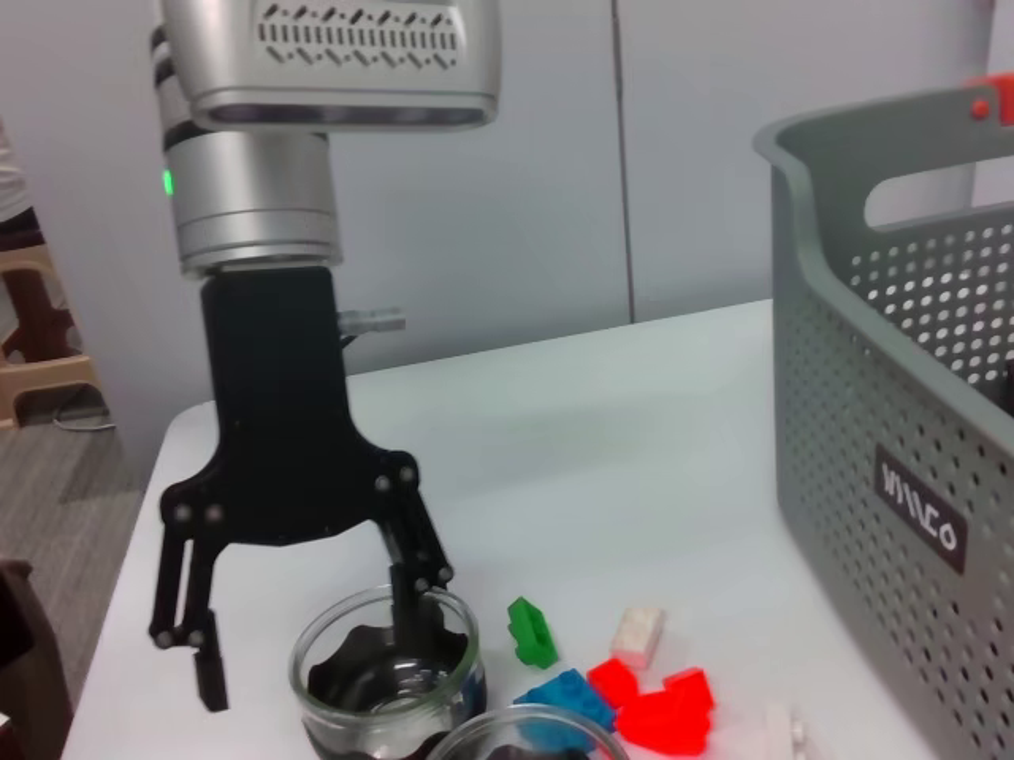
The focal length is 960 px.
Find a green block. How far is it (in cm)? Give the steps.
Position in the image: (536, 649)
Edge pixels: (517, 599), (542, 668)
Apparent size = sqrt((542 - 517)^2 + (668 - 599)^2) = 73 px
Actual size: about 3.2 cm
Distance from the camera = focal length * actual size / apparent size = 960 * 3.2 / 73 = 42.1 cm
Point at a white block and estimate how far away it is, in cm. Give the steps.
Position in the image: (636, 642)
Edge pixels: (618, 629), (656, 642)
Apparent size = sqrt((656 - 618)^2 + (642 - 629)^2) = 40 px
Actual size: about 1.7 cm
Distance from the camera = focal length * actual size / apparent size = 960 * 1.7 / 40 = 40.8 cm
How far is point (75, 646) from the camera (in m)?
1.632
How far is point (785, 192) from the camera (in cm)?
38.0
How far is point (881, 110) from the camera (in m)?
0.441
